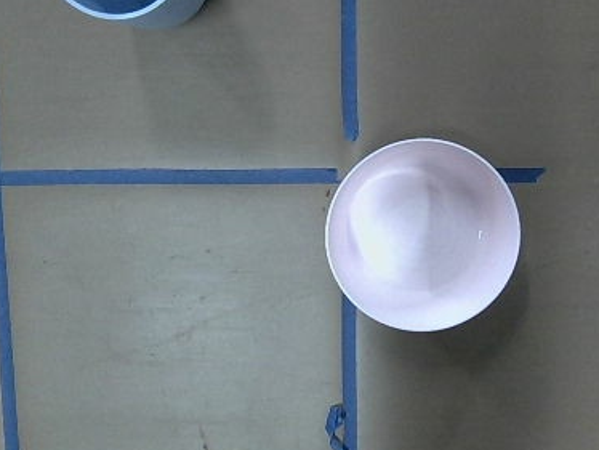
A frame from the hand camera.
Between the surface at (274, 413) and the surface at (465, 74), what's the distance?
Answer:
266 mm
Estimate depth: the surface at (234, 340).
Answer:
515 mm
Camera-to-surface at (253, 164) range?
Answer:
498 mm
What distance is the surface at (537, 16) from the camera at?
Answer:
469 mm
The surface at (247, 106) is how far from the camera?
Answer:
494 mm
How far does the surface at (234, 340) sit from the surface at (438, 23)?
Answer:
252 mm
